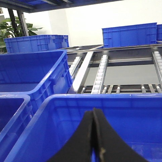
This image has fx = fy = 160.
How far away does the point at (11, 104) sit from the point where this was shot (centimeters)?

Looks like 47.0 cm.

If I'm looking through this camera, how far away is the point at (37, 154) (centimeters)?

I'd estimate 35.9 cm.

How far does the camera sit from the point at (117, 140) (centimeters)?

Depth: 7.6 cm.

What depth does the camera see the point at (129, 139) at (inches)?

Depth: 17.2 in.

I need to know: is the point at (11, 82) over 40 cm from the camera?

Yep

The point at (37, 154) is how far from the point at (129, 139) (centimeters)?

About 23.2 cm apart.

